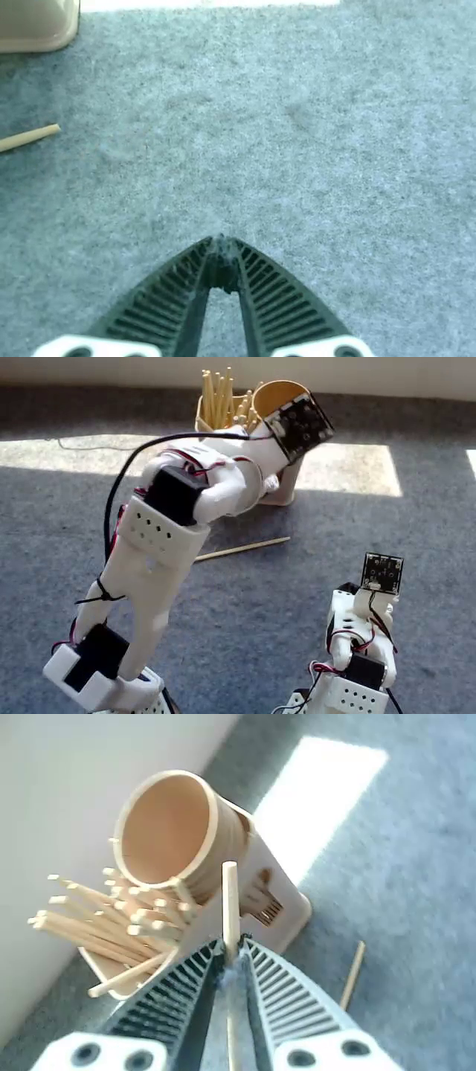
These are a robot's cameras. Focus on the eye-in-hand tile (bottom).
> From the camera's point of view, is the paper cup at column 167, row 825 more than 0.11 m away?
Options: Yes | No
Yes
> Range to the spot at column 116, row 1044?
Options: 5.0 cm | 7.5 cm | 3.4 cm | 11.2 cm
7.5 cm
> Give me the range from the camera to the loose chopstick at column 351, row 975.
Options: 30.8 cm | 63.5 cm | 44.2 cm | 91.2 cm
30.8 cm
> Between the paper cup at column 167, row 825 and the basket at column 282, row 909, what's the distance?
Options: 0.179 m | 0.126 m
0.126 m
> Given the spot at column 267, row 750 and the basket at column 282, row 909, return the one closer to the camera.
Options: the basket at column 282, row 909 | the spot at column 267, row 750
the basket at column 282, row 909
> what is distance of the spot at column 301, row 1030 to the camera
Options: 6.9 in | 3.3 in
3.3 in
